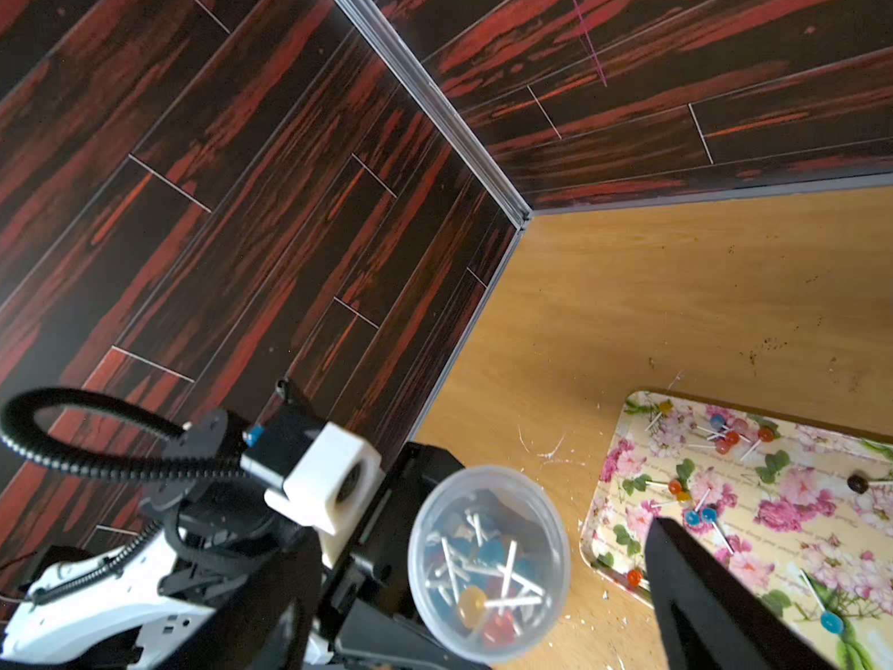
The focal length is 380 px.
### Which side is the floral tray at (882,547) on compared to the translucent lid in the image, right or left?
right

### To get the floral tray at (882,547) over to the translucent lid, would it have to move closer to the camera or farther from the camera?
closer

